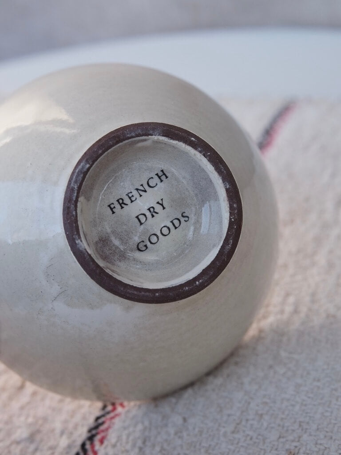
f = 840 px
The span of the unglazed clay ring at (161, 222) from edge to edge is 6.0 centimeters.
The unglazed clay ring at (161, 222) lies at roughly 28.2 centimeters from the camera.
